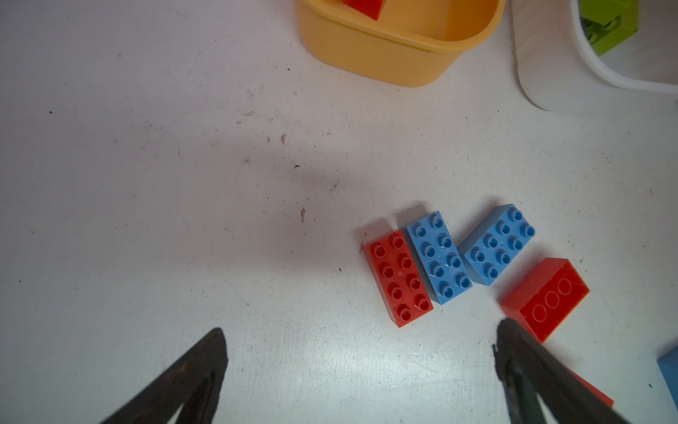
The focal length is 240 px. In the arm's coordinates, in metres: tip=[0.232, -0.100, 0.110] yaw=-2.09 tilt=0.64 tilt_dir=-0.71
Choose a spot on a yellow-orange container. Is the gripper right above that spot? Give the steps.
Yellow-orange container: pixel (401, 49)
Going straight down, the gripper lands at: (320, 296)
Offset right in the picture: about 0.052 m
Offset up in the picture: about 0.168 m
Picture right, in the arm's axes = (cos(yaw), sin(yaw)) = (cos(-2.09), sin(-2.09)) = (-0.496, -0.868)
Picture up, in the arm's axes = (-sin(yaw), cos(yaw)) = (0.868, -0.496)
Move = offset right * picture right + offset up * picture up = 0.052 * (-0.496, -0.868) + 0.168 * (0.868, -0.496) = (0.120, -0.128) m
New position = tip + move = (0.232, -0.100) + (0.120, -0.128) = (0.352, -0.228) m
Length of the move = sqrt(0.120^2 + (-0.128)^2) = 0.175 m
Lined up (within 0.02 m)? 0.175 >= 0.02, so no
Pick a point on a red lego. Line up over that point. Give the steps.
Red lego: pixel (542, 301)
Going straight down, the gripper lands at: (320, 296)
Offset right in the picture: about 0.182 m
Offset up in the picture: about -0.006 m
Picture right, in the arm's axes = (cos(yaw), sin(yaw)) = (cos(-2.09), sin(-2.09)) = (-0.496, -0.868)
Picture up, in the arm's axes = (-sin(yaw), cos(yaw)) = (0.868, -0.496)
Move = offset right * picture right + offset up * picture up = 0.182 * (-0.496, -0.868) + (-0.006) * (0.868, -0.496) = (-0.095, -0.155) m
New position = tip + move = (0.232, -0.100) + (-0.095, -0.155) = (0.137, -0.255) m
Length of the move = sqrt((-0.095)^2 + (-0.155)^2) = 0.182 m
Lined up before the move (within 0.02 m)? 0.182 >= 0.02, so no
